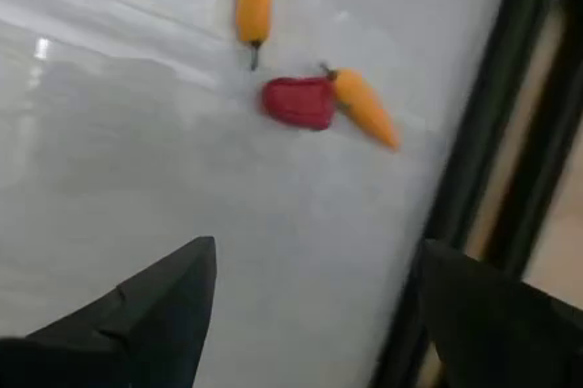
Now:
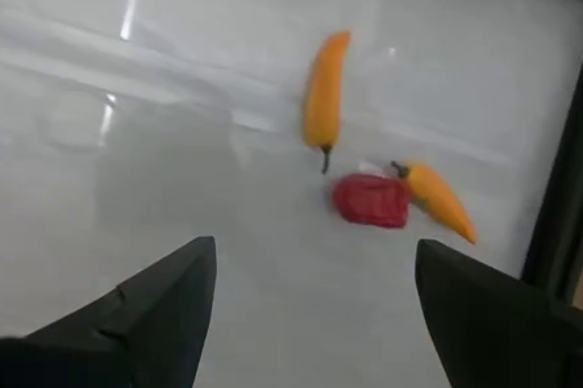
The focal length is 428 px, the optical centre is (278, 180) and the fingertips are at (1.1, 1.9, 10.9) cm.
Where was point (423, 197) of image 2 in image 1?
[348, 103]
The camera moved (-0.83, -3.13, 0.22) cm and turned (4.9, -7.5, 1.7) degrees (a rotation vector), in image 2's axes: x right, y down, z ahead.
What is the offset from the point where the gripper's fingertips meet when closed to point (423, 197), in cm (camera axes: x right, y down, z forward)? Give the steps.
Match in image 1: (348, 103)
Lens distortion: small
Corrected for the turn = (348, 103) rotated by (-4.9, 7.5, -1.7) degrees = (404, 136)
Disparity in y = 136 − 197 = -61 px
Pixels from centre = 136 − 180 = -44 px
Depth = (focal length × move down − pixels from centre × move ahead) / disparity = (428 × (-3.13) − (-44) × 0.22) / (-61) = (-1339.64 − (-9.68)) / (-61) = -1329.96 / (-61) = 21.8 cm
Right of the camera = (x − centre x) × depth / focal length = (423 − 278) × 21.8 / 428 = 7.4 cm
Down from the camera = (y − centre y) × depth / focal length = (197 − 180) × 21.8 / 428 = 0.9 cm
From the fingertips = (right, down, depth) − fingertips = (7.4, 0.9, 21.8) − (1.1, 1.9, 10.9) = (6.3, -1.0, 10.9) cm
Between the fingers? no
